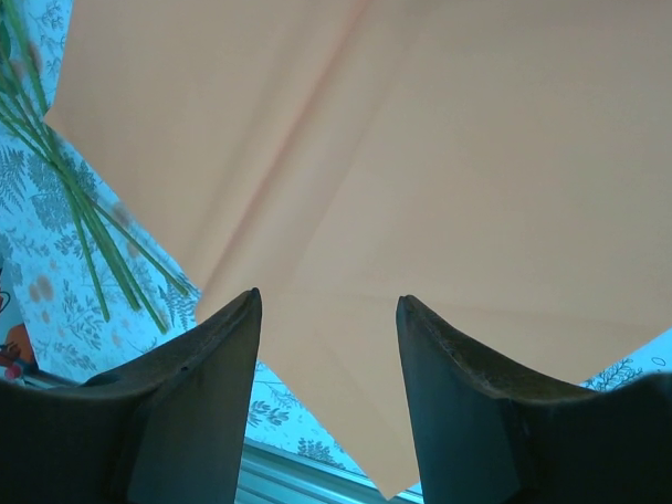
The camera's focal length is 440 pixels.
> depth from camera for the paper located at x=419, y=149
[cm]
Approximately 28.6 centimetres.
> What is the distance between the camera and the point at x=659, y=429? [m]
Approximately 0.035 metres.
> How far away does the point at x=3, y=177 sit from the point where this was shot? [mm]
Approximately 585 millimetres.
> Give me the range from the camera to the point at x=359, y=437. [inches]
Approximately 15.1 inches.
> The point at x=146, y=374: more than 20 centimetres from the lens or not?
No.
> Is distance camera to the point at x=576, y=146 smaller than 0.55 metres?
Yes.
